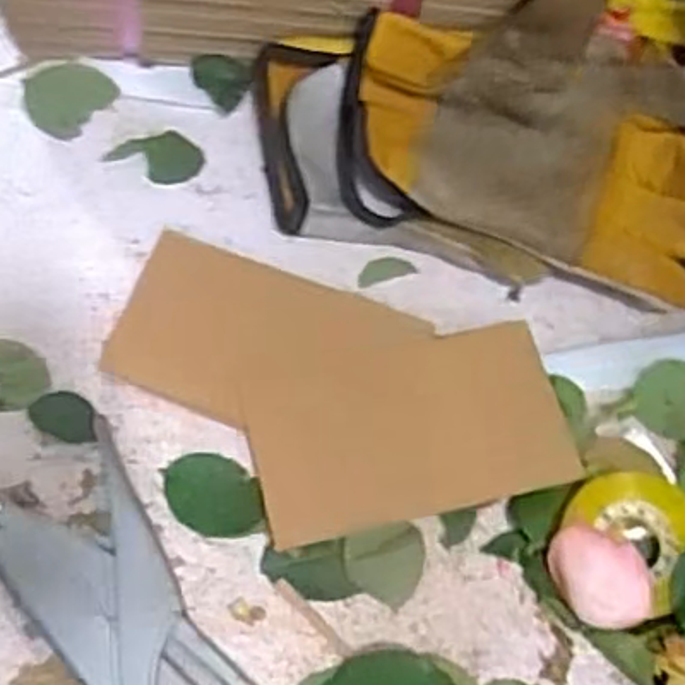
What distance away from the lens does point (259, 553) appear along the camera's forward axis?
18.03 inches

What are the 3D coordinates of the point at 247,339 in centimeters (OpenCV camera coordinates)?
(-4.5, -0.1, 49.7)

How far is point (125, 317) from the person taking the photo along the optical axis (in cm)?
49.8

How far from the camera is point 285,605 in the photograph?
45.1 centimetres

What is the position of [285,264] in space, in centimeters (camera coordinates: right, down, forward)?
(-2.8, -3.8, 51.8)

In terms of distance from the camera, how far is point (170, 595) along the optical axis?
0.428 metres

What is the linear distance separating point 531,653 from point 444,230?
0.631 ft

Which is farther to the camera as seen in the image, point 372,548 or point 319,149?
point 319,149

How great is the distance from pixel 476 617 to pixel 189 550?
126 mm

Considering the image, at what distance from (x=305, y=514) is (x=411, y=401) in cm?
7.1

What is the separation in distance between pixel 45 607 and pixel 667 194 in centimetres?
33.4

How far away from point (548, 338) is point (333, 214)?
12.0 cm

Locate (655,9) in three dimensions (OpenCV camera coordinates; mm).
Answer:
(166, -177, 565)

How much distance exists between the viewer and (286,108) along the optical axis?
1.721 feet

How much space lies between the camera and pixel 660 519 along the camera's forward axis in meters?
0.457

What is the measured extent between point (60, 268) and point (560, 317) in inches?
9.66

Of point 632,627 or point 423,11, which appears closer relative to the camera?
point 632,627

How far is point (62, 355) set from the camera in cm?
48.8

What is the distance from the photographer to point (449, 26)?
50.7 cm

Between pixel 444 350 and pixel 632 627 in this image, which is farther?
pixel 444 350

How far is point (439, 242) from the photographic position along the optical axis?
50.9cm
